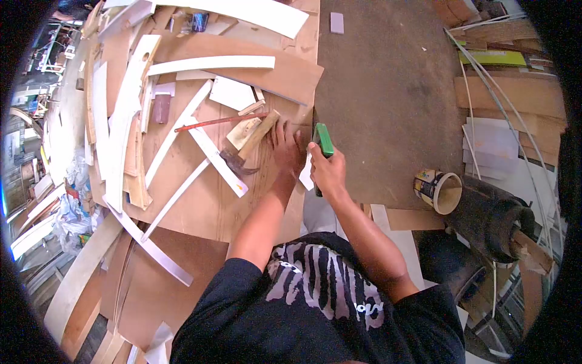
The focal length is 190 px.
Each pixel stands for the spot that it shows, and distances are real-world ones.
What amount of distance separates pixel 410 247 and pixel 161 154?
5.495ft

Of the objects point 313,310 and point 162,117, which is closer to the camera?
point 313,310

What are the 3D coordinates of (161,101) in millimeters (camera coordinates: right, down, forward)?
(-436, -252, 493)

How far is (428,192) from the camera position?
1129 millimetres

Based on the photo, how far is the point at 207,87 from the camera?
50.6 centimetres

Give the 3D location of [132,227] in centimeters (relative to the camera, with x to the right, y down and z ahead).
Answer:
(-71.8, 24.0, 60.0)

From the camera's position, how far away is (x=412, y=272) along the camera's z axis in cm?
105.2

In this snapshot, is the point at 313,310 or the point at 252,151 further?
the point at 252,151

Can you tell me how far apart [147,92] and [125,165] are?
0.29 metres

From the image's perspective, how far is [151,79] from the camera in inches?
18.79

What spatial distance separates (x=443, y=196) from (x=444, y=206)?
0.09m

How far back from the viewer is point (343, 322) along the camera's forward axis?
0.19 m

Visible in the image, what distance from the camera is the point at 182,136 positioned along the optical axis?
0.54m

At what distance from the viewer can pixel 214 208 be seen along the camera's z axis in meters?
0.60

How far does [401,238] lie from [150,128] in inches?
68.28

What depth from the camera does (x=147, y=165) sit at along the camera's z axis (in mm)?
587

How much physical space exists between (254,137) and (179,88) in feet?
1.11

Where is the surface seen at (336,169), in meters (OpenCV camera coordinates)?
(0.098, -0.013, 0.373)

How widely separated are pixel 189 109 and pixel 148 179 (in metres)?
0.32

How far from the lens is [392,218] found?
1303 millimetres
